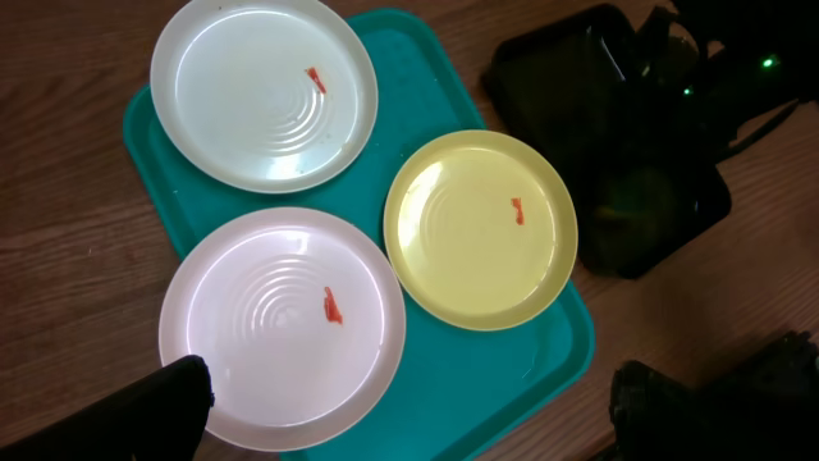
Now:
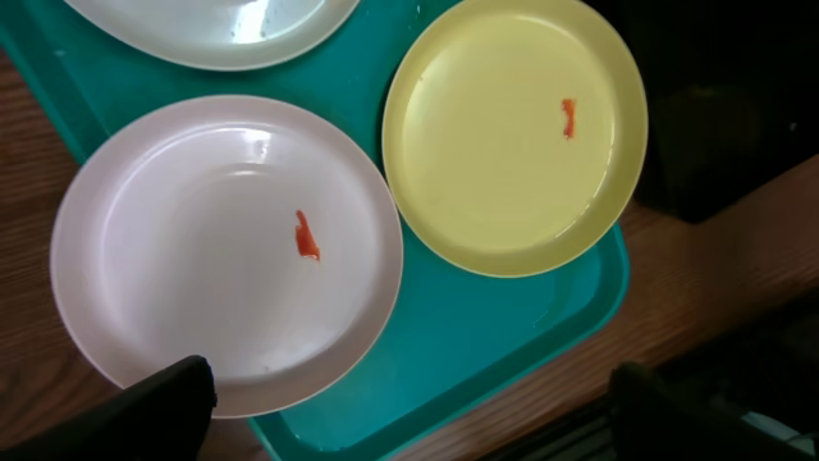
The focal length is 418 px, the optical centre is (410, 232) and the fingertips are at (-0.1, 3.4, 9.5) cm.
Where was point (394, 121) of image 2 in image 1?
[392, 222]
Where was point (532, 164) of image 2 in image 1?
[497, 245]
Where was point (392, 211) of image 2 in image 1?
[394, 283]
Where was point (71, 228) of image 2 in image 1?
[172, 305]
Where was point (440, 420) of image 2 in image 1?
out of view
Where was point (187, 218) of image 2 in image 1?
[248, 295]
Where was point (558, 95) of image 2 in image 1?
[507, 196]
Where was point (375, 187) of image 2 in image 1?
[381, 266]
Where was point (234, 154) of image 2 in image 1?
[282, 248]
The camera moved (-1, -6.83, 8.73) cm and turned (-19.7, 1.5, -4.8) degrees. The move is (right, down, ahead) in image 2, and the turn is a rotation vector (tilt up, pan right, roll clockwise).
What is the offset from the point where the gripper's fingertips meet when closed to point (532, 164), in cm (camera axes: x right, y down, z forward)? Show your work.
In image 1: (497, 245)
Lens distortion: small
Without the rotation = (497, 245) rotated by (19.7, -1.5, 4.8) degrees = (494, 105)
Disparity in y = 105 - 164 = -59 px
Pixels from centre = 105 - 232 = -127 px
Depth = (focal length * move down - pixels from centre * move ahead) / disparity = (418 * (-6.83) - (-127) * 8.73) / (-59) = (-2854.94 - (-1108.71)) / (-59) = -1746.23 / (-59) = 29.6 cm
Right of the camera = (x - centre x) * depth / focal length = (532 - 410) * 29.6 / 418 = 8.6 cm
Down from the camera = (y - centre y) * depth / focal length = (164 - 232) * 29.6 / 418 = -4.8 cm
From the fingertips = (right, down, depth) - fingertips = (8.6, -4.8, 29.6) - (-0.1, 3.4, 9.5) = (8.7, -8.2, 20.1) cm
Between the fingers? no
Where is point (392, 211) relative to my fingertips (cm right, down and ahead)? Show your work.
In image 1: (394, 283)
Lens distortion: small
Without the rotation = (394, 283) rotated by (19.7, -1.5, 4.8) degrees = (384, 136)
Disparity in y = 136 - 211 = -75 px
Pixels from centre = 136 - 232 = -96 px
Depth = (focal length * move down - pixels from centre * move ahead) / disparity = (418 * (-6.83) - (-96) * 8.73) / (-75) = (-2854.94 - (-838.08)) / (-75) = -2016.86 / (-75) = 26.9 cm
Right of the camera = (x - centre x) * depth / focal length = (392 - 410) * 26.9 / 418 = -1.2 cm
Down from the camera = (y - centre y) * depth / focal length = (211 - 232) * 26.9 / 418 = -1.4 cm
From the fingertips = (right, down, depth) - fingertips = (-1.2, -1.4, 26.9) - (-0.1, 3.4, 9.5) = (-1.1, -4.8, 17.4) cm
Between the fingers? no
